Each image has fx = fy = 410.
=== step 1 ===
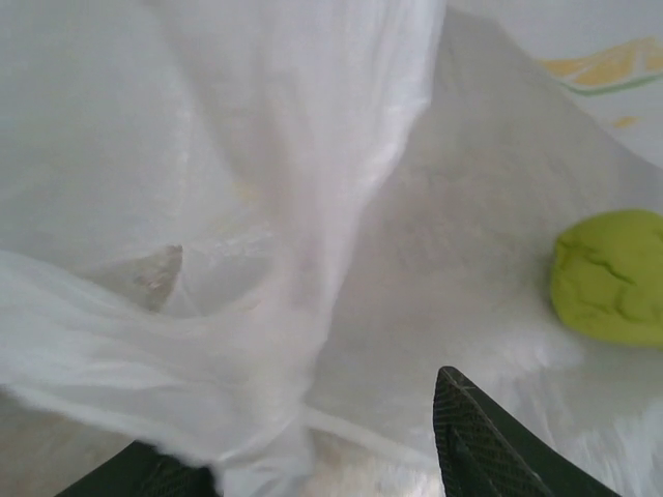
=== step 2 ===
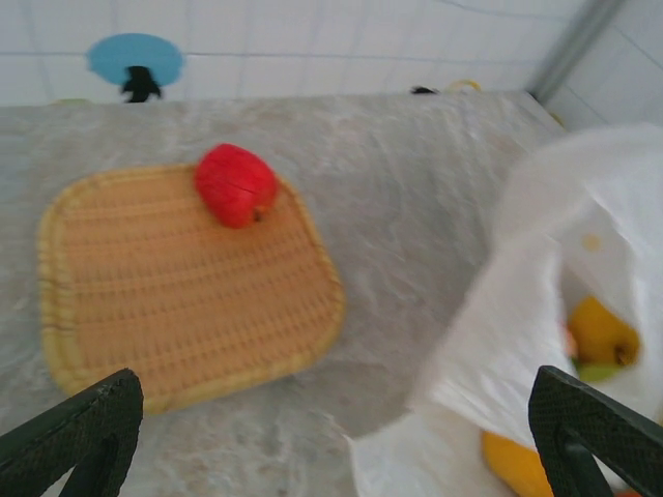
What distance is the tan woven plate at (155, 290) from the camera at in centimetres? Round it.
~29 centimetres.
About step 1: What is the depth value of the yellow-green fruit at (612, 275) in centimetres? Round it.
~19 centimetres.
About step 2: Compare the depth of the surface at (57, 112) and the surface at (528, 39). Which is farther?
The surface at (528, 39).
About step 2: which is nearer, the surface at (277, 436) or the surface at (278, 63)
The surface at (277, 436).
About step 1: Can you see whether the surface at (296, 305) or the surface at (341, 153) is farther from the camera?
The surface at (341, 153).
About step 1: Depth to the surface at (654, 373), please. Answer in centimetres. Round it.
~24 centimetres.
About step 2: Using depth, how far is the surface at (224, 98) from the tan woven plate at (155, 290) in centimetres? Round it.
~27 centimetres.
